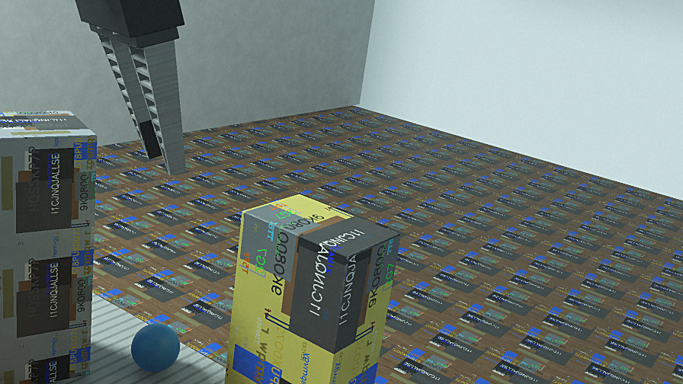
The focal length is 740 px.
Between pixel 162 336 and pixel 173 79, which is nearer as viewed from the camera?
pixel 173 79

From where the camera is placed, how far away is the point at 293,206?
52.2 cm

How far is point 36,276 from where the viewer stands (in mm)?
542

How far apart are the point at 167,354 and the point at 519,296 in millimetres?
2406

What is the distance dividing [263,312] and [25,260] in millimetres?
180

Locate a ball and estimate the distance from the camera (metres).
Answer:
[155,347], 0.595 metres

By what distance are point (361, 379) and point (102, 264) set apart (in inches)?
89.27

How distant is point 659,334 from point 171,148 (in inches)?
105.99

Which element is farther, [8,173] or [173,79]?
[8,173]

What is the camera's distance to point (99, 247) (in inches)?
107.78

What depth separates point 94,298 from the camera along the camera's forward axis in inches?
28.15

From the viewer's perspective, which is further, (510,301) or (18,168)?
(510,301)

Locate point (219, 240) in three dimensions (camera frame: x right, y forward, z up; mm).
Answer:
(-487, 2947, -194)

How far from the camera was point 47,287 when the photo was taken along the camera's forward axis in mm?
550

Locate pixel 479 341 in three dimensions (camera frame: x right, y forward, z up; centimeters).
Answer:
(46.4, 246.7, -50.2)

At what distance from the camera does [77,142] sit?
0.53 meters

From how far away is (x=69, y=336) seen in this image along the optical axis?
575mm

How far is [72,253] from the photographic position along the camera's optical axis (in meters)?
0.55
